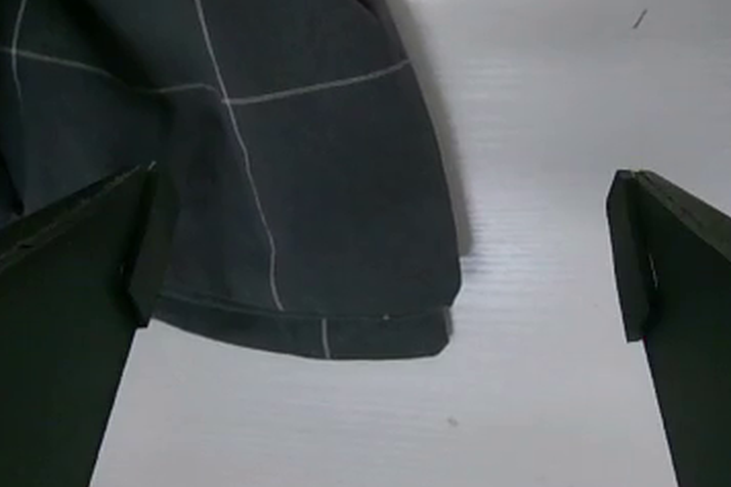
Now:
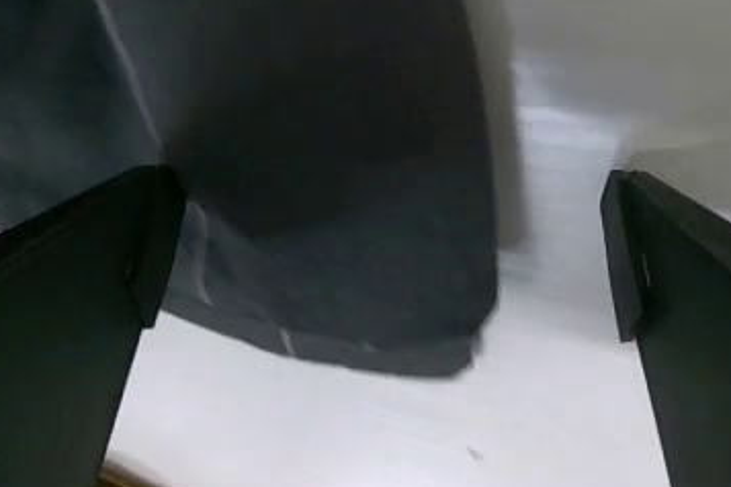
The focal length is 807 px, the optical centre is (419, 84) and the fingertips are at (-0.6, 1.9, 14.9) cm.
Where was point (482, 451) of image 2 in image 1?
[459, 419]
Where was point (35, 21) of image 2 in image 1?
[168, 141]
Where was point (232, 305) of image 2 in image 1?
[296, 306]
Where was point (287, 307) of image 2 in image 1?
[332, 296]
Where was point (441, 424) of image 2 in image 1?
[426, 403]
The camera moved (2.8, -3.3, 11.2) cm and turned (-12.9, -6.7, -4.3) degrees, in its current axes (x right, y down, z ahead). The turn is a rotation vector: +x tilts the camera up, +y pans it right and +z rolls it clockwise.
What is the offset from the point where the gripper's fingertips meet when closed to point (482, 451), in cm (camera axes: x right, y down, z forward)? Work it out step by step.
In image 1: (459, 419)
Lens distortion: small
With the camera's turn undone = (459, 419) rotated by (12.9, 6.7, 4.3) degrees = (532, 229)
Shift in y = 229 − 451 = -222 px
Pixels from centre = 229 − 84 = 145 px
Depth = (focal length × move down − pixels from centre × move ahead) ÷ shift = (807 × (-3.3) − 145 × 11.2) ÷ (-222) = (-2663.1 − 1624) ÷ (-222) = -4287.1 ÷ (-222) = 19.3 cm
Right of the camera = (x − centre x) × depth ÷ focal length = (482 − 419) × 19.3 ÷ 807 = 1.5 cm
Down from the camera = (y − centre y) × depth ÷ focal length = (451 − 84) × 19.3 ÷ 807 = 8.8 cm
From the fingertips = (right, down, depth) − fingertips = (1.5, 8.8, 19.3) − (-0.6, 1.9, 14.9) = (2.1, 6.9, 4.4) cm
Between the fingers? no
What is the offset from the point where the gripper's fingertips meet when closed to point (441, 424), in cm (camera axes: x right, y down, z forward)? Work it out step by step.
In image 1: (426, 403)
Lens distortion: small
With the camera's turn undone = (426, 403) rotated by (12.9, 6.7, 4.3) degrees = (502, 211)
Shift in y = 211 − 424 = -213 px
Pixels from centre = 211 − 84 = 127 px
Depth = (focal length × move down − pixels from centre × move ahead) ÷ shift = (807 × (-3.3) − 127 × 11.2) ÷ (-213) = (-2663.1 − 1422.4) ÷ (-213) = -4085.5 ÷ (-213) = 19.2 cm
Right of the camera = (x − centre x) × depth ÷ focal length = (441 − 419) × 19.2 ÷ 807 = 0.5 cm
Down from the camera = (y − centre y) × depth ÷ focal length = (424 − 84) × 19.2 ÷ 807 = 8.1 cm
From the fingertips = (right, down, depth) − fingertips = (0.5, 8.1, 19.2) − (-0.6, 1.9, 14.9) = (1.1, 6.2, 4.3) cm
Between the fingers? no
